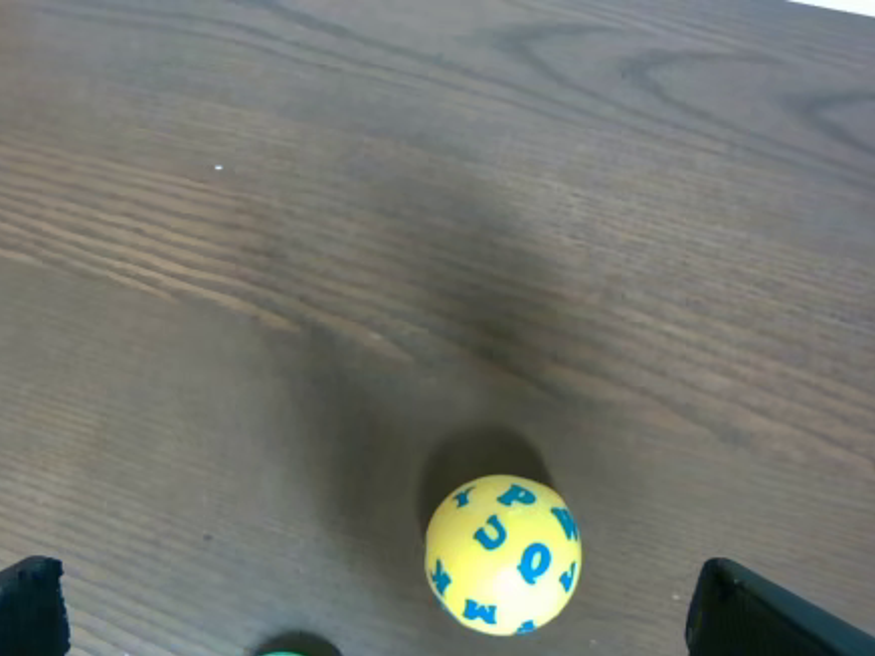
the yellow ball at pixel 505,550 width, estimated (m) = 0.060
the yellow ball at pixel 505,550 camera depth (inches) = 9.8
